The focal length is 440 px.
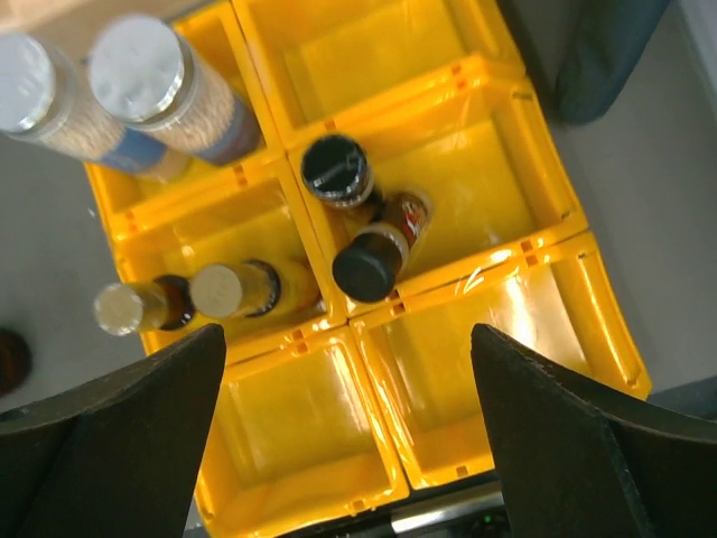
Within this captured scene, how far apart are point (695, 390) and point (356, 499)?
27.3cm

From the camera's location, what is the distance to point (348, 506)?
29.1 centimetres

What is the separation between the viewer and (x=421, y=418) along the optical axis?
1.167 feet

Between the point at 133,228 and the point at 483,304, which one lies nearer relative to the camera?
the point at 133,228

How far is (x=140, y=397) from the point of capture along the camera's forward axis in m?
0.089

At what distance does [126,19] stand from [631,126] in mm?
352

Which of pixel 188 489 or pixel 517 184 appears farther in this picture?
pixel 517 184

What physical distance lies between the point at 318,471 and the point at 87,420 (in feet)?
1.042

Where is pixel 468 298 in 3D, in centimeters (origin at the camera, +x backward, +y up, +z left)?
(-35.2, -2.1, -8.8)

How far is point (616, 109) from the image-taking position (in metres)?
0.338

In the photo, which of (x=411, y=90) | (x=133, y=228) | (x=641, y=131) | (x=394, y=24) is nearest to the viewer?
(x=411, y=90)

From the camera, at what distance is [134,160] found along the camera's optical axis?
0.326 metres

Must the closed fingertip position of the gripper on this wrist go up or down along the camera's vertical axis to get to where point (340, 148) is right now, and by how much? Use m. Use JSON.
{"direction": "up", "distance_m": 0.093}

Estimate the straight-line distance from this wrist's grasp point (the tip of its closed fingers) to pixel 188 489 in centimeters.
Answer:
6.5

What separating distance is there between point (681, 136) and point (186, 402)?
1.277 ft

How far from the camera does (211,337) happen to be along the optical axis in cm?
13.3

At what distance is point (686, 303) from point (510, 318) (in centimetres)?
13.1

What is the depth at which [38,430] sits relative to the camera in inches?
2.47

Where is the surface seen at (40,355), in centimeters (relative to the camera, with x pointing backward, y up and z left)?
(-41.1, -7.9, 30.1)

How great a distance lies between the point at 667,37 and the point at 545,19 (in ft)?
0.300

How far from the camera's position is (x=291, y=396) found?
1.224ft

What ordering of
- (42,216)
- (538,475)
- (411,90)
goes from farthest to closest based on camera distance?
(42,216) → (411,90) → (538,475)

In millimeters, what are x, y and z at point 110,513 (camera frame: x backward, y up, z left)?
(-78, -44, 45)

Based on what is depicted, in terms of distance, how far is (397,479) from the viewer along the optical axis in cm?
28.6

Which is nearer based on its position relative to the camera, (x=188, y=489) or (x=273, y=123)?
(x=188, y=489)

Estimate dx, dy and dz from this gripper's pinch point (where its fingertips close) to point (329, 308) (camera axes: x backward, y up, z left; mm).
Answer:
(-142, -4, 15)

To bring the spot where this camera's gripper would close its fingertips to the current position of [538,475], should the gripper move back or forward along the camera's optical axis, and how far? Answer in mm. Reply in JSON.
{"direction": "back", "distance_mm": 54}
